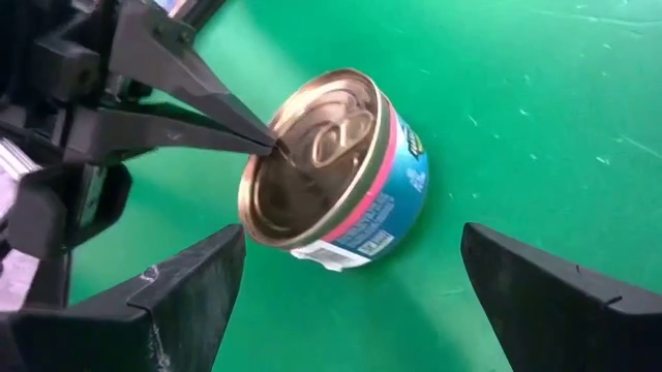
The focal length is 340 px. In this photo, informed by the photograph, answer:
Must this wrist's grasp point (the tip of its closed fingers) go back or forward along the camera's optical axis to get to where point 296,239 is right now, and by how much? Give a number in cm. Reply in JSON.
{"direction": "forward", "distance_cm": 2.2}

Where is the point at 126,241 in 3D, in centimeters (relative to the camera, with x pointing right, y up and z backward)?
(-18.2, -5.2, -30.2)

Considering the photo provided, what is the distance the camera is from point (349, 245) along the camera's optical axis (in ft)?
0.448

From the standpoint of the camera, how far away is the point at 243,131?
0.531ft

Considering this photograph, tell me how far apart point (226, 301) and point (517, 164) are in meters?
0.125

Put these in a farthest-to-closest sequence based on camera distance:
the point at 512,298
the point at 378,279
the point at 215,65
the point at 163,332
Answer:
the point at 215,65
the point at 378,279
the point at 512,298
the point at 163,332

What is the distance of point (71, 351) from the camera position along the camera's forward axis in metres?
0.041

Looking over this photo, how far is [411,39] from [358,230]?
138 mm

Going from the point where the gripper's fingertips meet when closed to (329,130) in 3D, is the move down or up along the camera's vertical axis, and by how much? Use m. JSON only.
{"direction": "up", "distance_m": 0.042}

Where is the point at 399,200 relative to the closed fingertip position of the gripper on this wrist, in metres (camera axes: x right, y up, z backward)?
(0.018, 0.012, -0.025)

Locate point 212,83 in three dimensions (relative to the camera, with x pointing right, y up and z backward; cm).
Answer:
(-5.5, 4.8, -16.0)

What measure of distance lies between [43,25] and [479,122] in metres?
0.191

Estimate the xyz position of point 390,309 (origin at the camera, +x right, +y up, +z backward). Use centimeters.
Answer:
(2.7, -5.4, -14.6)

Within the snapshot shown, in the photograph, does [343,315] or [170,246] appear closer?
[343,315]

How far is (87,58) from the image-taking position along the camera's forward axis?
136mm

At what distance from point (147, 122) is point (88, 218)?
7.0cm

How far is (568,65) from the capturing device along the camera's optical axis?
0.484 feet

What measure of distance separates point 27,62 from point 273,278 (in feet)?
0.482

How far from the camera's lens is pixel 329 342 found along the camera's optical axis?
155 millimetres

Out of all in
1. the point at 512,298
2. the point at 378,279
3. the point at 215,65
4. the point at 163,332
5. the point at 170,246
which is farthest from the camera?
the point at 215,65

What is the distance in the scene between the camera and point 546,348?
0.073 m

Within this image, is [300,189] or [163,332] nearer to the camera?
[163,332]

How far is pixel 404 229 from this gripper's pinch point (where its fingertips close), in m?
0.041

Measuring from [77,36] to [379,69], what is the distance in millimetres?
156

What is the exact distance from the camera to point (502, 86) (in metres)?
0.161

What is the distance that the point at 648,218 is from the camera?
0.365ft

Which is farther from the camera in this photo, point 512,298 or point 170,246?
point 170,246
